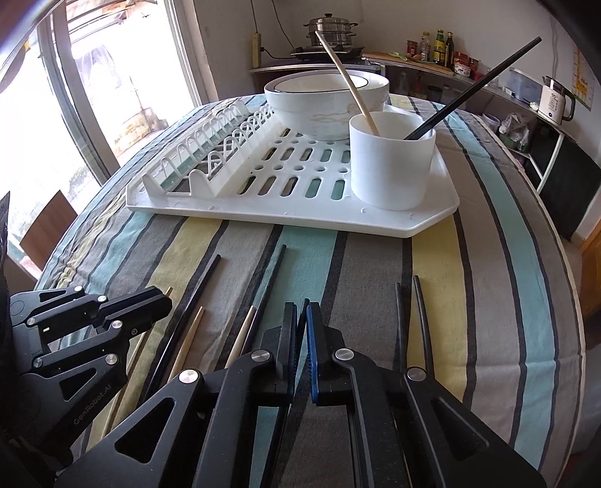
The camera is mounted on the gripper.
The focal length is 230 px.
1. Tell me the distance between the camera and the cup located at x=390, y=165. Answer in a sentence.
The camera is separated from the cup located at x=390, y=165 by 139 mm.
2. what's the real distance the spot at pixel x=121, y=137 to the spot at pixel x=257, y=228
Reply in plain English.
Straight-line distance, the spot at pixel x=121, y=137 to the spot at pixel x=257, y=228: 3781 mm.
3. Report the depth value at the spot at pixel x=121, y=137. Tell me briefly.
The depth of the spot at pixel x=121, y=137 is 2354 mm.
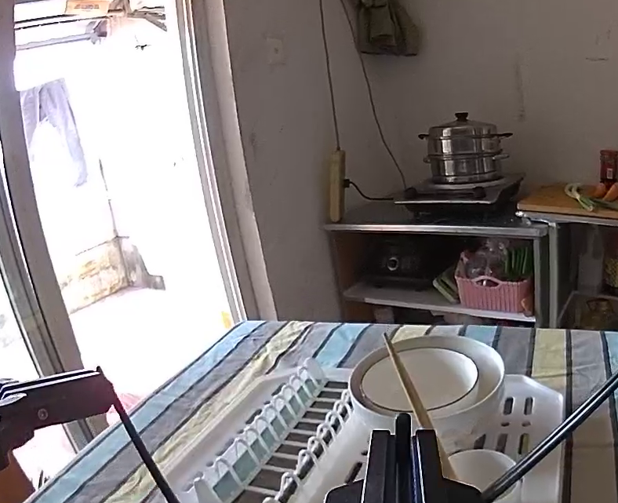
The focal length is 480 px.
4. Tell me the distance between the camera and the spot at pixel x=157, y=244. Answer in a sentence.
The camera is separated from the spot at pixel x=157, y=244 by 3222 mm.
5. what's the real distance the spot at pixel x=388, y=15 to the spot at pixel x=278, y=304
Reply in plain English.
Straight-line distance, the spot at pixel x=388, y=15 to the spot at pixel x=278, y=304: 1129 mm.
6. Report the depth value at the spot at pixel x=388, y=15. Tell me briefly.
The depth of the spot at pixel x=388, y=15 is 1653 mm.
